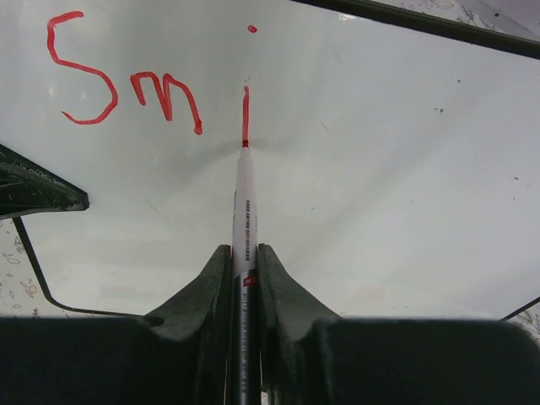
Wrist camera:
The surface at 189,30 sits fourteen centimetres from the camera.
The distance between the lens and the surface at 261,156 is nineteen centimetres.
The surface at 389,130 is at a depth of eighteen centimetres.
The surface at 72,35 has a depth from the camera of fourteen centimetres.
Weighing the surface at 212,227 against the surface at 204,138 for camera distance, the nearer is the surface at 204,138.
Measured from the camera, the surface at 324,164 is twenty centimetres away.
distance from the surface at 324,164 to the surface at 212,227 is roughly eight centimetres
